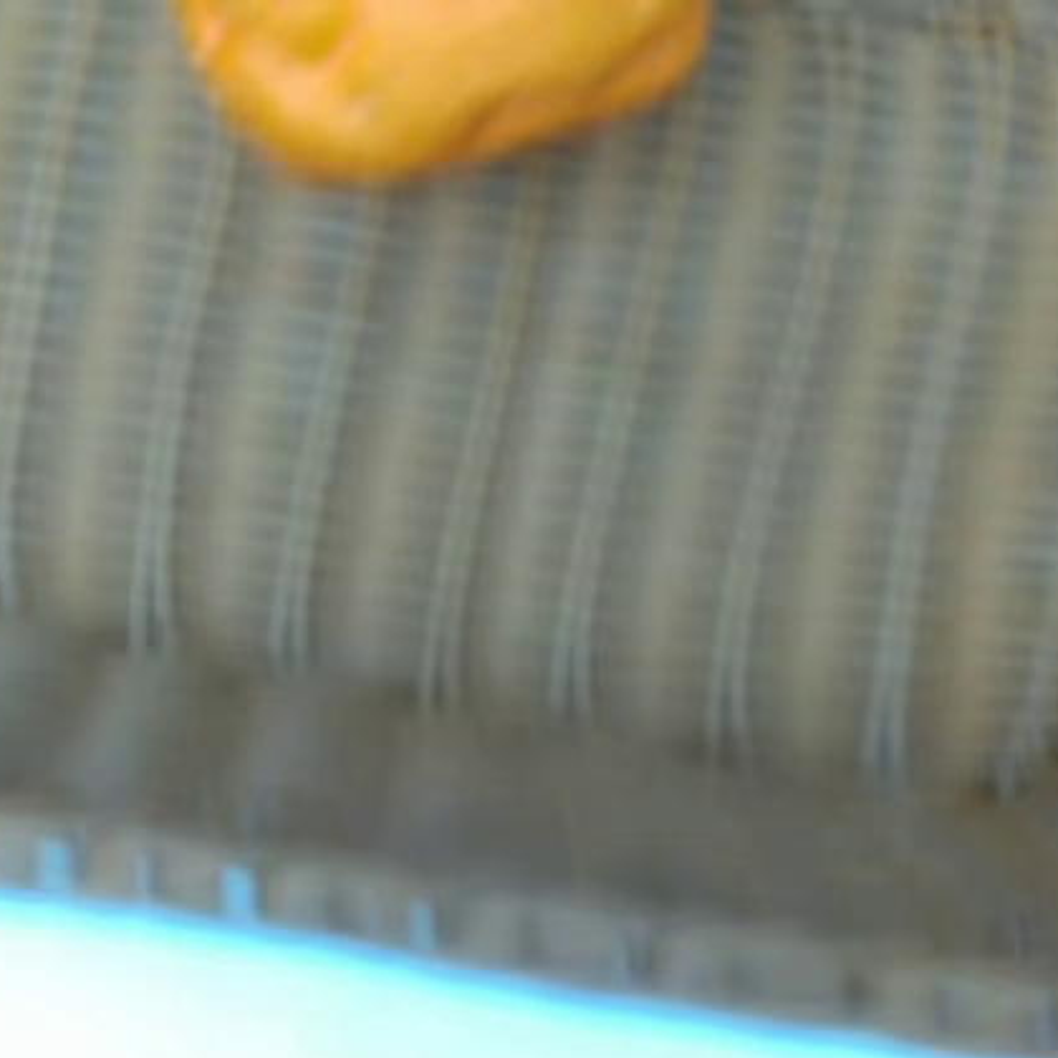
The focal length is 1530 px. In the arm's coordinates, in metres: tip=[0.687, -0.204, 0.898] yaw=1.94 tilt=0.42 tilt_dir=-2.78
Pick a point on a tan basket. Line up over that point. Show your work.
Tan basket: pixel (670, 556)
Going straight down, the gripper lands at: (446, 844)
Offset right in the picture ≈ 0.040 m
Offset up in the picture ≈ 0.042 m
Picture right, in the arm's axes = (cos(yaw), sin(yaw)) = (cos(1.94), sin(1.94)) = (-0.361, 0.933)
Picture up, in the arm's axes = (-sin(yaw), cos(yaw)) = (-0.933, -0.361)
Move = offset right * picture right + offset up * picture up = 0.040 * (-0.361, 0.933) + 0.042 * (-0.933, -0.361) = (-0.054, 0.022) m
New position = tip + move = (0.687, -0.204) + (-0.054, 0.022) = (0.633, -0.182) m
Length of the move = sqrt((-0.054)^2 + 0.022^2) = 0.058 m
Lined up to begin with (within 0.02 m)? 0.058 >= 0.02, so no
